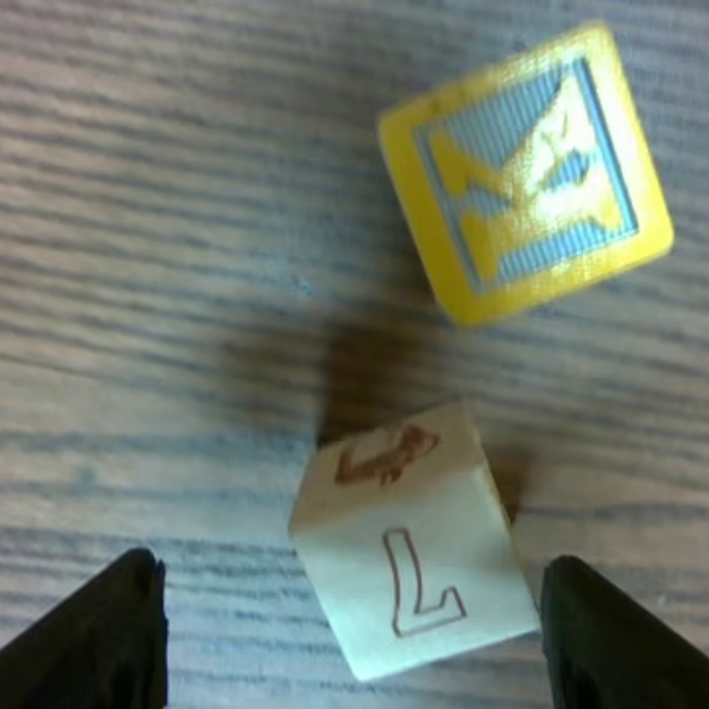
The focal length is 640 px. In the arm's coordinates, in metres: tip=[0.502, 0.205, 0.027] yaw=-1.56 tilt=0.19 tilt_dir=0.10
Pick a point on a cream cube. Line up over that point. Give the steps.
Cream cube: at (398, 520)
Spot straight below the gripper: (367, 586)
Offset right in the picture ≈ 0.004 m
Offset up in the picture ≈ 0.011 m
Picture right, in the arm's axes = (cos(yaw), sin(yaw)) = (cos(-1.56), sin(-1.56)) = (0.011, -1.000)
Picture up, in the arm's axes = (-sin(yaw), cos(yaw)) = (1.000, 0.011)
Move = offset right × picture right + offset up × picture up = 0.004 × (0.011, -1.000) + 0.011 × (1.000, 0.011) = (0.011, -0.004) m
Goal = tip + move = (0.502, 0.205) + (0.011, -0.004) = (0.513, 0.201) m
Length of the move = √(0.011² + (-0.004)²) = 0.012 m
Lined up to begin with (within 0.02 m)? 0.012 < 0.02, so yes
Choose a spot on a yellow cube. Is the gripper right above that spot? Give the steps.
Yellow cube: at (516, 154)
Spot straight below the gripper: (367, 586)
Offset right in the picture ≈ 0.018 m
Offset up in the picture ≈ 0.061 m
Picture right, in the arm's axes = (cos(yaw), sin(yaw)) = (cos(-1.56), sin(-1.56)) = (0.011, -1.000)
Picture up, in the arm's axes = (-sin(yaw), cos(yaw)) = (1.000, 0.011)
Move = offset right × picture right + offset up × picture up = 0.018 × (0.011, -1.000) + 0.061 × (1.000, 0.011) = (0.061, -0.017) m
Goal = tip + move = (0.502, 0.205) + (0.061, -0.017) = (0.563, 0.188) m
Length of the move = √(0.061² + (-0.017)²) = 0.063 m
Lined up (within 0.02 m)? 0.063 ≥ 0.02, so no
